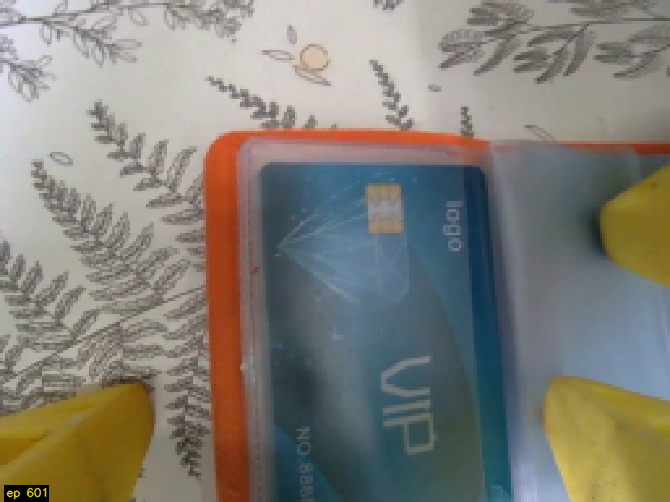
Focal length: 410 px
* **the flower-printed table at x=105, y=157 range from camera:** 3.9 inches
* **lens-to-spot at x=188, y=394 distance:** 3.8 inches
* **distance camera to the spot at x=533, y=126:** 4.6 inches
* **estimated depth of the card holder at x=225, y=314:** 3.4 inches
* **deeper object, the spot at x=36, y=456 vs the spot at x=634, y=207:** the spot at x=634, y=207
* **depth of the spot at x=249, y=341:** 3.2 inches
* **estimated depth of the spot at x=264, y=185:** 3.3 inches
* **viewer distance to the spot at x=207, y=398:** 3.9 inches
